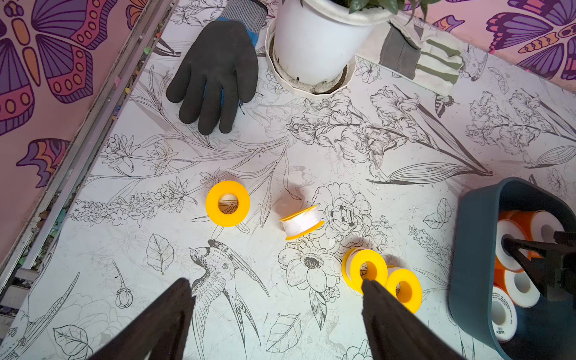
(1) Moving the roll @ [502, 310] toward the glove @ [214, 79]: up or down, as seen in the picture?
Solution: up
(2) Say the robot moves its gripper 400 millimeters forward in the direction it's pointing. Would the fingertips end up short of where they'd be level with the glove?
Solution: No
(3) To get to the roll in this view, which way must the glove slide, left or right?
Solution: right
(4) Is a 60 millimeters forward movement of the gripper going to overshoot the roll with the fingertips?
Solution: No
